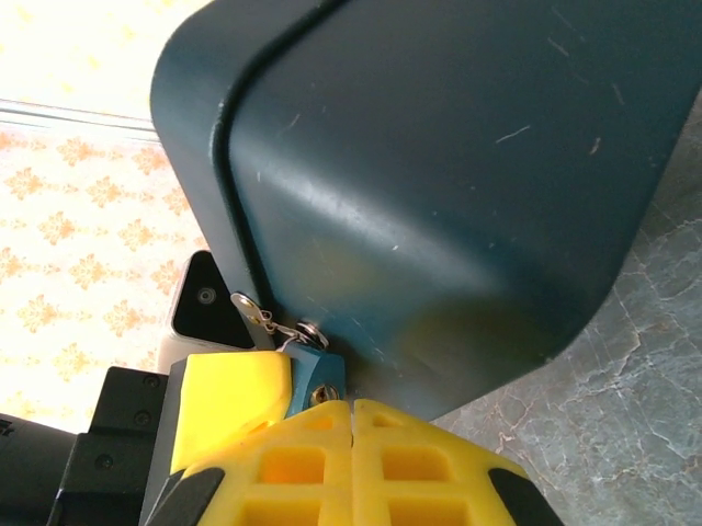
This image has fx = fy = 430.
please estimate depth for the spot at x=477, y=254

Somewhere near 0.058 m.

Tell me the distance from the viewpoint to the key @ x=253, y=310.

0.128 m or so.

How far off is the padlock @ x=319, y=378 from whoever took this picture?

0.115 m from the camera.

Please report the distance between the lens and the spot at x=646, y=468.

I'd estimate 0.148 m.

